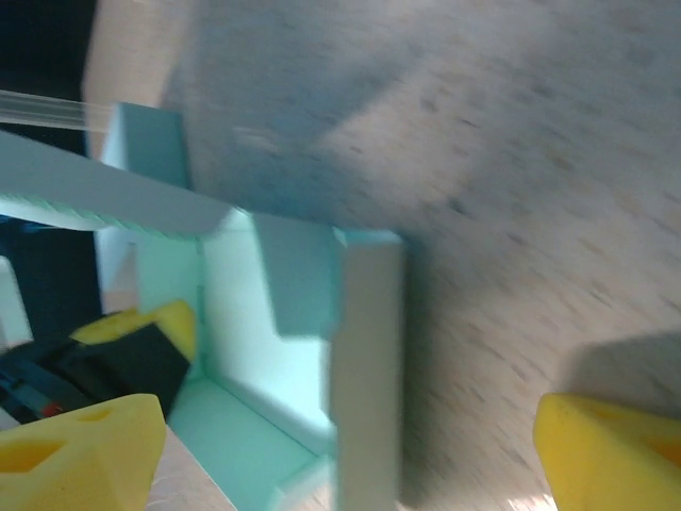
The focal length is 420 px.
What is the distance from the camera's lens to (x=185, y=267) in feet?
0.870

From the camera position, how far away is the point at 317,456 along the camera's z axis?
0.578 ft

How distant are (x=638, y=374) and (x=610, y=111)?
0.053 metres

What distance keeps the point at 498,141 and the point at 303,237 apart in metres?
0.071

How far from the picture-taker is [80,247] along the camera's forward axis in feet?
2.485

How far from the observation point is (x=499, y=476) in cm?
10.9

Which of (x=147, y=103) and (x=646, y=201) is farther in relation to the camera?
(x=147, y=103)

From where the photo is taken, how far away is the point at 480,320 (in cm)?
11.0

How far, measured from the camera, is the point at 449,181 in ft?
0.378

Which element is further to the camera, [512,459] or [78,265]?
[78,265]

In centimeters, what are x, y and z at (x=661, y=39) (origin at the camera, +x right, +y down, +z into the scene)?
(5.8, -4.0, 7.6)

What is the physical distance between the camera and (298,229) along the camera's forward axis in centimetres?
14.7

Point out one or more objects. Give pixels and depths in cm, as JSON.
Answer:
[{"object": "upright box wall", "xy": [367, 363], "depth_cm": 11.8}]

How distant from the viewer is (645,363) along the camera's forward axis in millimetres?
81

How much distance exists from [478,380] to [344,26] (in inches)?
4.96

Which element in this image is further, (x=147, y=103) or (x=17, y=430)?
(x=147, y=103)

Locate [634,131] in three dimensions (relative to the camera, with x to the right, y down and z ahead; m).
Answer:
(0.057, -0.025, 0.080)

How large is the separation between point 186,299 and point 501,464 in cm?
21.4
